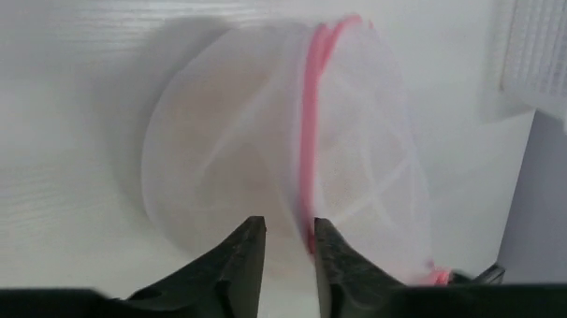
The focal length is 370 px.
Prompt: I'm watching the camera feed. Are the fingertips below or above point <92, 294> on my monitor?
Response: Above.

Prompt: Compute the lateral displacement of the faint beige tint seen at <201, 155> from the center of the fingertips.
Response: Left: 2.4 inches.

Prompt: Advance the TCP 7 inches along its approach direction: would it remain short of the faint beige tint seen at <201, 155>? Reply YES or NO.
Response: NO.

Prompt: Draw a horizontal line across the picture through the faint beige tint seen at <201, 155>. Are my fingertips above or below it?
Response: Below.

